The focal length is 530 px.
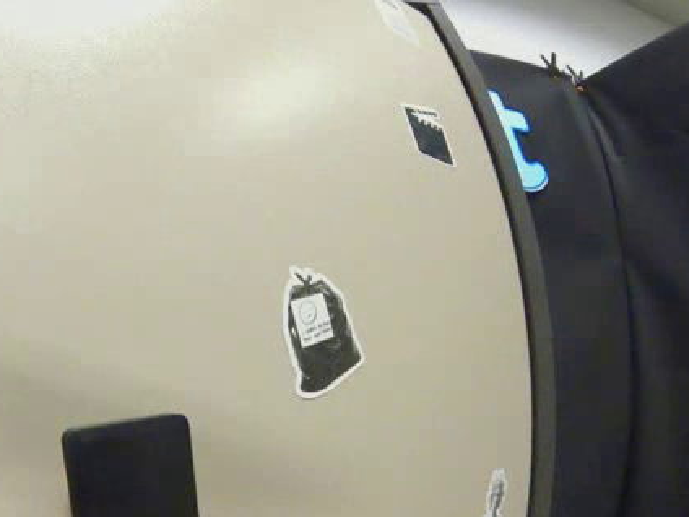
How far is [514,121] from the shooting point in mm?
1137

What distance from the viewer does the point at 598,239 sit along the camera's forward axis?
111.8 cm

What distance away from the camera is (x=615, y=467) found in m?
0.995

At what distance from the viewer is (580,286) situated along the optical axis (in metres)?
1.066

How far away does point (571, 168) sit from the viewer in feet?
3.781

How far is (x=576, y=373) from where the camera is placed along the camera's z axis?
1.009m

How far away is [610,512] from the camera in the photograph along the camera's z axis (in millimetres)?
971

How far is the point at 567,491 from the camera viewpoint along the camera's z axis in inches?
37.24

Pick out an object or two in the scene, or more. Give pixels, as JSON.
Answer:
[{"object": "shoe cabinet door", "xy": [225, 280]}]
